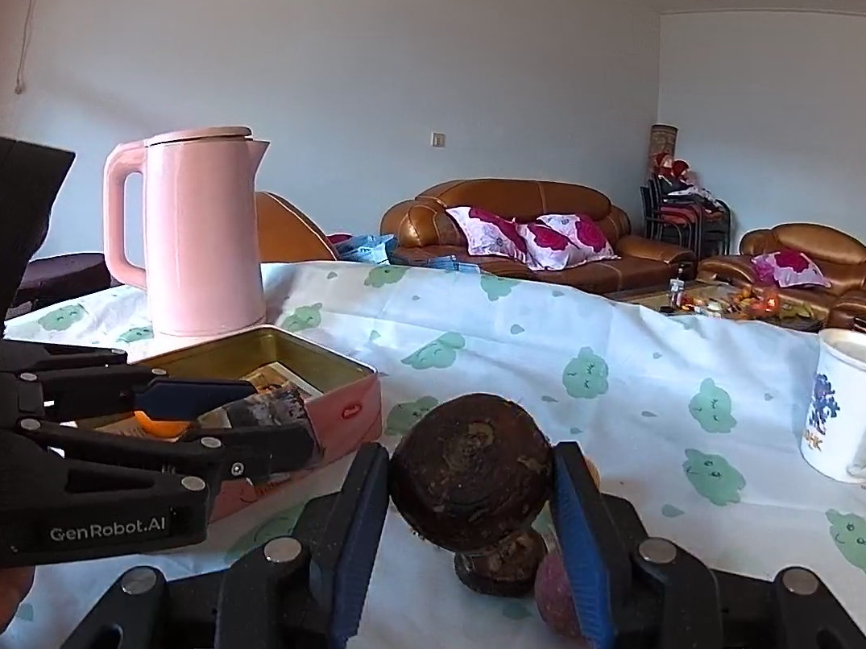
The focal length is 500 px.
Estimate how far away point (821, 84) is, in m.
2.948
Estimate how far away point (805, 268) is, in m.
2.760
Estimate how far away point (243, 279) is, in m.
0.491
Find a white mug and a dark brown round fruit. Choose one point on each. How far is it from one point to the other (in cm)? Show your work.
White mug: pixel (863, 382), depth ≈ 25.7 cm
Dark brown round fruit: pixel (470, 476), depth ≈ 10.7 cm
Difference across the image ≈ 27.3 cm
Depth difference = 25.7 - 10.7 = 15.0 cm
Total distance = sqrt(difference across the image^2 + depth difference^2) = sqrt(27.3^2 + 15.0^2) = 31.1 cm
